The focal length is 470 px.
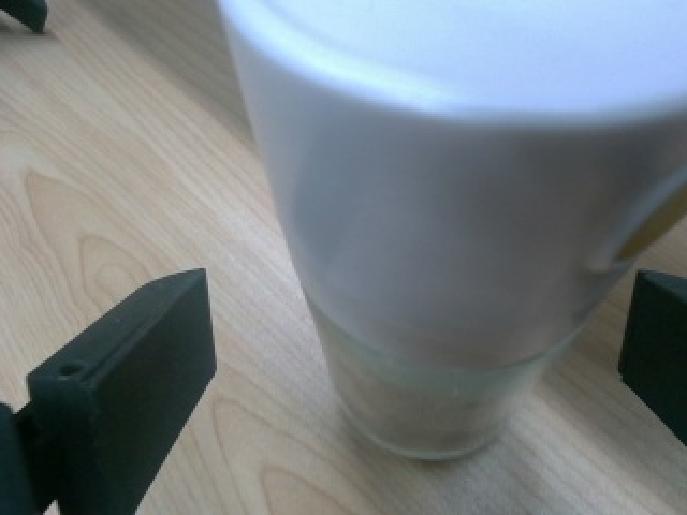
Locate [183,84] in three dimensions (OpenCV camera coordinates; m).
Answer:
(-0.068, -0.074, 0.205)

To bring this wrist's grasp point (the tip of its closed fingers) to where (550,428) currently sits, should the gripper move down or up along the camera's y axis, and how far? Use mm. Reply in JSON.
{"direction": "down", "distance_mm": 36}

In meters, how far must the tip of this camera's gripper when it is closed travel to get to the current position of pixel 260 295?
0.052

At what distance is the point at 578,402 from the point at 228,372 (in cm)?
9.3

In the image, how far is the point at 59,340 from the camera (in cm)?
13.9

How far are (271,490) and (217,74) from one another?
17.0 cm

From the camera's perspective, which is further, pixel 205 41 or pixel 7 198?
pixel 205 41

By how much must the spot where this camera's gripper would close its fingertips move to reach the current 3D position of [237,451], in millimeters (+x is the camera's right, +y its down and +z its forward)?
(-43, 42, 6)

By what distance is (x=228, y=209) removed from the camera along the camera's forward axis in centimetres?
16.3

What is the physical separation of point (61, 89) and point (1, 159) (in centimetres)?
4.4

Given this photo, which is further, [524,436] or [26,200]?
[26,200]

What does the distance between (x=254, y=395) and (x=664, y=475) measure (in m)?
0.103

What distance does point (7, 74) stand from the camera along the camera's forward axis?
0.220 meters

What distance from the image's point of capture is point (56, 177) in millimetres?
178

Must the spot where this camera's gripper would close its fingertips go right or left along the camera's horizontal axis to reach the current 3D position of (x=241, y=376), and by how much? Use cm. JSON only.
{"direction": "left", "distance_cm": 4.4}

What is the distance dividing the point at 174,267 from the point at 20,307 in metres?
0.046

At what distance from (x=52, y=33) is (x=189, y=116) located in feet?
0.345

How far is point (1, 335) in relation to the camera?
14.1 centimetres

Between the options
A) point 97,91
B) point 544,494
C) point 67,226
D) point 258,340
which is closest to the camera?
point 544,494

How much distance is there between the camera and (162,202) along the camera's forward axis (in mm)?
167

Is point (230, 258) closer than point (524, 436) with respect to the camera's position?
No

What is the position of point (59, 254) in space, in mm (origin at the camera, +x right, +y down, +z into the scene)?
(-92, -1, 157)

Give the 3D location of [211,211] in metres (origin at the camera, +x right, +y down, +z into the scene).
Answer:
(-0.045, -0.016, 0.163)

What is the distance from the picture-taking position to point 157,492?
114mm

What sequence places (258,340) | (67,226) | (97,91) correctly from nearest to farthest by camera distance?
(258,340)
(67,226)
(97,91)

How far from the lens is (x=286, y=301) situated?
0.140 metres

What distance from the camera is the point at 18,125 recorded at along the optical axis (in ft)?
0.649
